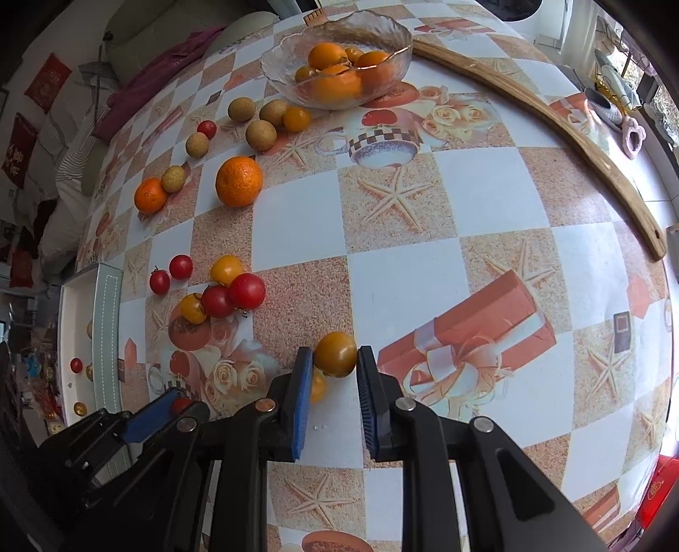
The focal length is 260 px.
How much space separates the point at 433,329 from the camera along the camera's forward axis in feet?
0.423

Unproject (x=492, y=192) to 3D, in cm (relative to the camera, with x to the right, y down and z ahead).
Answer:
(9.7, -5.9, 13.0)

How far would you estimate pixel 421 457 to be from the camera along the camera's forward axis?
0.171 ft

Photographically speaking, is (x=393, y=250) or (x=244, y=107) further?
(x=244, y=107)

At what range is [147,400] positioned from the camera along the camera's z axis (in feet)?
0.607

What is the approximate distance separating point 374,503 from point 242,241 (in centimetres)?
19.6

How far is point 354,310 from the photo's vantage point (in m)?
0.144

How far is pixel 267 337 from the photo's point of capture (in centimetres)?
15.7

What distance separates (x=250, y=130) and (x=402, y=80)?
0.446 feet

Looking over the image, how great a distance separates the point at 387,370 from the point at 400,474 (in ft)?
0.210

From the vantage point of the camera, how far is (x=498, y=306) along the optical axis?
12.0 cm

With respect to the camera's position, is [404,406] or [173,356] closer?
[404,406]

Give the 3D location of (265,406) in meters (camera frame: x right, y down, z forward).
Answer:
(-0.021, 0.037, 0.074)

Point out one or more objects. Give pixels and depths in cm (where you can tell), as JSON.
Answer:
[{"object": "yellow tomato", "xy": [336, 361], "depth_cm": 11.1}, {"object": "curved wooden stick", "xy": [566, 129]}, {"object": "glass bowl", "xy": [297, 91]}]

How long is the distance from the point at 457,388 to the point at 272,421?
97 mm

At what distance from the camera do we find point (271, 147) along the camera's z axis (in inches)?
7.36

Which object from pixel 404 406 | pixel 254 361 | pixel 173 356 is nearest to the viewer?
pixel 404 406

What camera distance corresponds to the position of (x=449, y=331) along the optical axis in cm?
12.6
